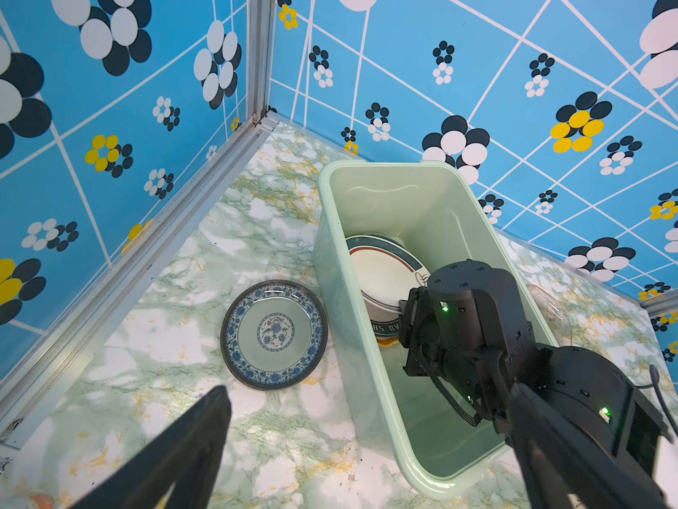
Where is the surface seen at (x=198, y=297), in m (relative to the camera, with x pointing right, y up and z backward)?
(-0.209, -0.058, -0.452)

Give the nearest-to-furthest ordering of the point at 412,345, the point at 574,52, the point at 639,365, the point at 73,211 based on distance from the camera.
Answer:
the point at 412,345
the point at 73,211
the point at 574,52
the point at 639,365

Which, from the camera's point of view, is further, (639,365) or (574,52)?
(639,365)

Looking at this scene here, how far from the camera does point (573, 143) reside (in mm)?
533

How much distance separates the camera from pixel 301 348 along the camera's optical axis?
0.453 meters

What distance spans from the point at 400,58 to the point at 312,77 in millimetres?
192

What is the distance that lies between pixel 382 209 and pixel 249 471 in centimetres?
39.5

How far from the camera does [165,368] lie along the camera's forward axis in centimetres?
40.1

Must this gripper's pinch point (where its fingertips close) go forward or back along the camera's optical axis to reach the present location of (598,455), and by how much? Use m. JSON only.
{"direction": "back", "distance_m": 0.034}

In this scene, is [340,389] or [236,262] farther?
[236,262]

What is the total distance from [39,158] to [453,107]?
0.620 meters

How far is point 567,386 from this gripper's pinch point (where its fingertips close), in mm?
182

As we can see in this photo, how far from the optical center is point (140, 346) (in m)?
0.407

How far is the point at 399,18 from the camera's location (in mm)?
472

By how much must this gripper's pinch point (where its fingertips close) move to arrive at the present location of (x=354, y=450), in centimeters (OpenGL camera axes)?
(1.6, -21.1, -31.5)

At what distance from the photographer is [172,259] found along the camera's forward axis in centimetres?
46.7

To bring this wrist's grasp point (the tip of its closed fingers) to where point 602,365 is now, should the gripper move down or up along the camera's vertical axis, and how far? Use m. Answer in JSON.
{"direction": "down", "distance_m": 0.030}

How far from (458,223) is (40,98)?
0.511 meters

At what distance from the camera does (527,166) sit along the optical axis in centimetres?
59.8

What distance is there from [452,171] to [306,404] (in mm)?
401

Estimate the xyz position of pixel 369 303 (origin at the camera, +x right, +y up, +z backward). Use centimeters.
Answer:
(5.4, -7.7, -48.2)

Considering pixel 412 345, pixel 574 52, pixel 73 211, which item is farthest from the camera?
pixel 574 52

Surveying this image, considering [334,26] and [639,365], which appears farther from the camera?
[639,365]

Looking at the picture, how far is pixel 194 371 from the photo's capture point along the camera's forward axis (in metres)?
0.408

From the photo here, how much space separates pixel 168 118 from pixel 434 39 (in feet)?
1.507

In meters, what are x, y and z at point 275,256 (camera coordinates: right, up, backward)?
(-0.108, -0.002, -0.513)

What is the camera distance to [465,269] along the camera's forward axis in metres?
0.241
